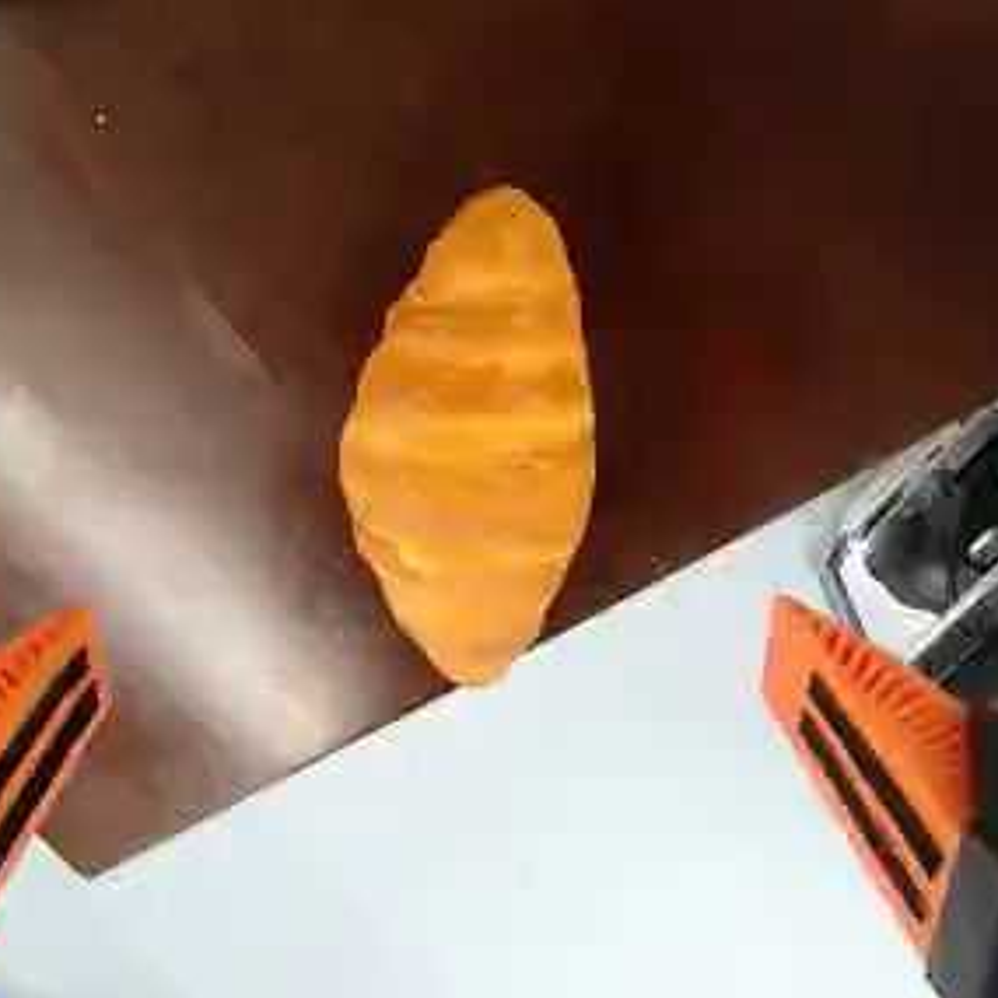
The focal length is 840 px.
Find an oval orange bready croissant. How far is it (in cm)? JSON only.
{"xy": [463, 456], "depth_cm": 20.4}
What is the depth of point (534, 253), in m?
0.200
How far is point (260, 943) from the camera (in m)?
1.512
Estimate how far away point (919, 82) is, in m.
0.193
